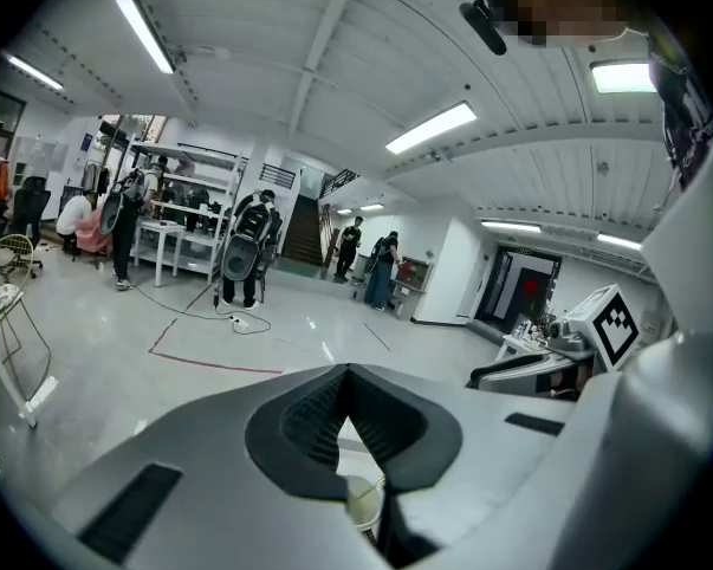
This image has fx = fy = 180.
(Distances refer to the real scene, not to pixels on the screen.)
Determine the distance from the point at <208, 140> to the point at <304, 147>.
6.260 meters

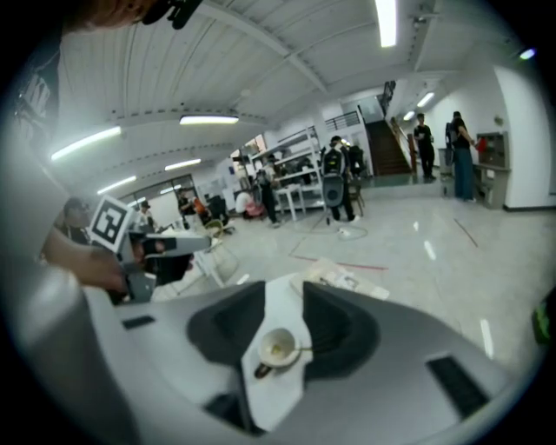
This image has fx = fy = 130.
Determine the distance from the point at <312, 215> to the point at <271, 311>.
2.789 meters

